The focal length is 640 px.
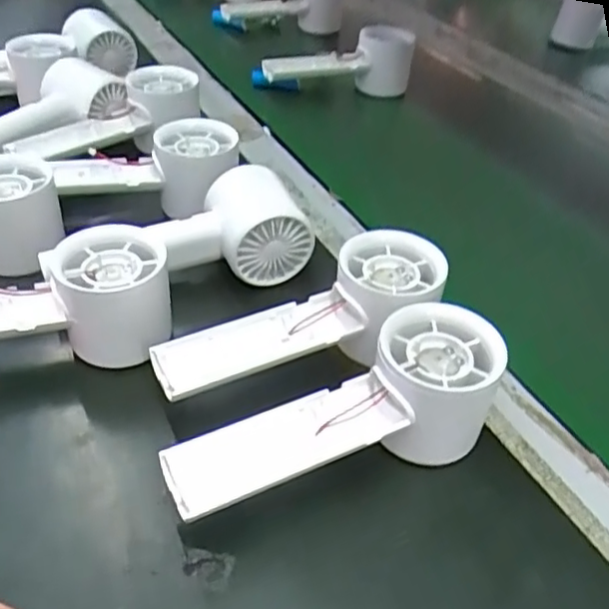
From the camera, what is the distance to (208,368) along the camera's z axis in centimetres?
33.3

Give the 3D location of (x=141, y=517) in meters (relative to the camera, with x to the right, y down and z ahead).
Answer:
(-0.071, 0.092, 0.275)

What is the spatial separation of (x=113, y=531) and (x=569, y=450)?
222 mm

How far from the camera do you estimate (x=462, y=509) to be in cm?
28.4

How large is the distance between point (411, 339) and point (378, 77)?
0.443m

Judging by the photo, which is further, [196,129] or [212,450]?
[196,129]

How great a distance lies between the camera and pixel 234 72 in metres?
0.879

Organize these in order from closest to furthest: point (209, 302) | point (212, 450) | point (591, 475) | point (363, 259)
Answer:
point (212, 450)
point (591, 475)
point (363, 259)
point (209, 302)

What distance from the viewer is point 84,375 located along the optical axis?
33.9 cm

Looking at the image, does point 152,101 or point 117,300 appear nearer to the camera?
point 117,300

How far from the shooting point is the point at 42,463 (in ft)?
0.963

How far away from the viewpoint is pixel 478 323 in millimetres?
303

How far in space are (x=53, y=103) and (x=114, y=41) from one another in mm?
141

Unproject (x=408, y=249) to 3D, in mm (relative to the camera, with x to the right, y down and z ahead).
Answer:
(58, -31, 356)

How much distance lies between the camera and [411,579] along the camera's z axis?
0.839ft

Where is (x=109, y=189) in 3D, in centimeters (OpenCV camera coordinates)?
(-13.3, -7.9, 43.4)

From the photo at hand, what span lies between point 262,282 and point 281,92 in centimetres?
31.9

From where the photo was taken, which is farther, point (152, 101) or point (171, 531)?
point (152, 101)

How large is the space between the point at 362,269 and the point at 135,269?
0.392ft

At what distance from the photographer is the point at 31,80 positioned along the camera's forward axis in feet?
1.903

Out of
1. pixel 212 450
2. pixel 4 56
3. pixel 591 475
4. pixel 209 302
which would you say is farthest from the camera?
pixel 4 56

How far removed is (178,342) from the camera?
319 millimetres

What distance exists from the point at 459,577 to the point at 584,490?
86mm
